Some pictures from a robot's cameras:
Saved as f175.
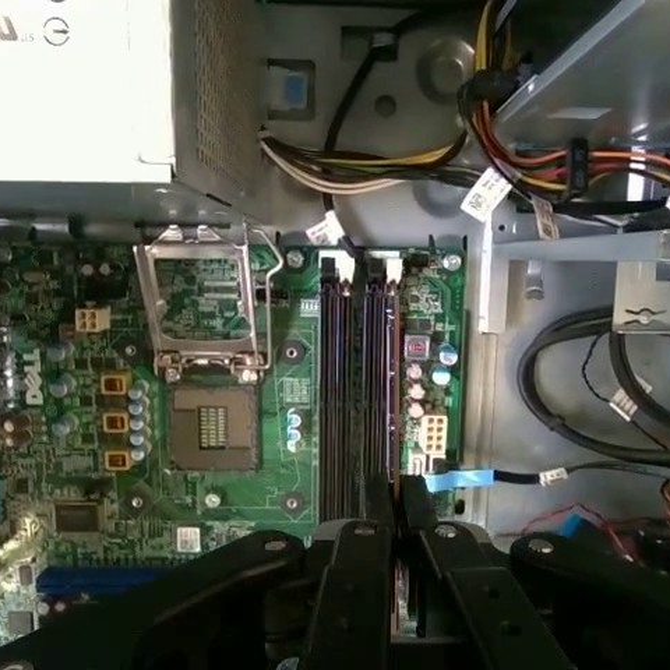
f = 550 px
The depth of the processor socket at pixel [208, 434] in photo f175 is 0.26 m.
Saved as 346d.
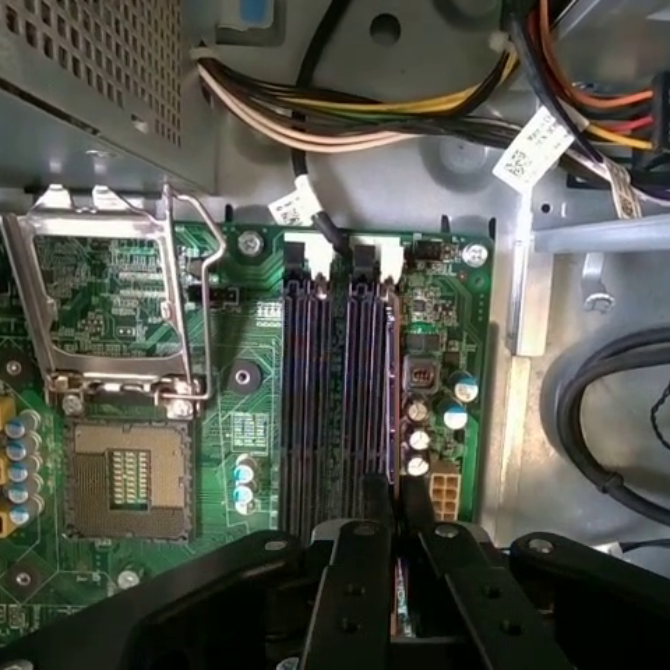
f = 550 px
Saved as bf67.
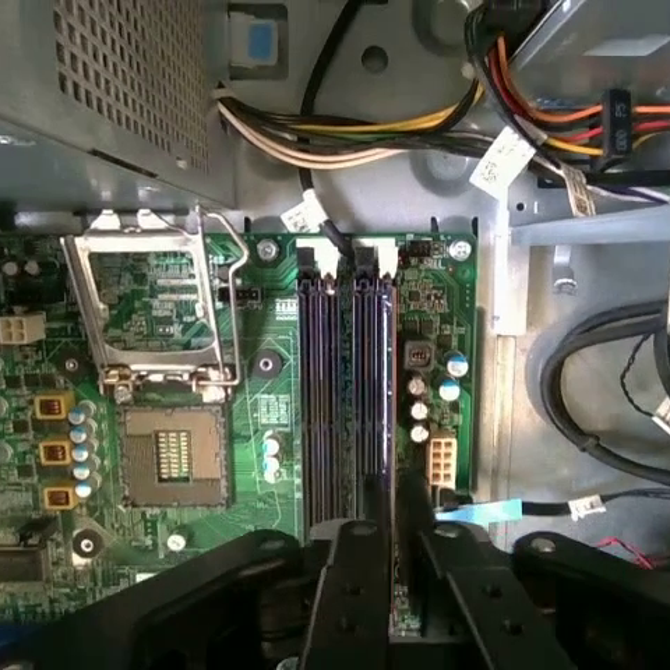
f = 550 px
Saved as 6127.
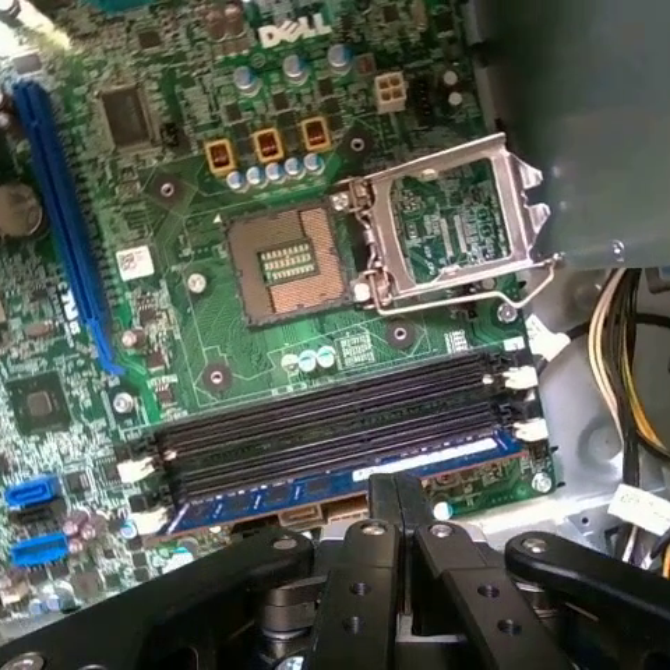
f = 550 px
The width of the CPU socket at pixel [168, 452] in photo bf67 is 0.04 m.
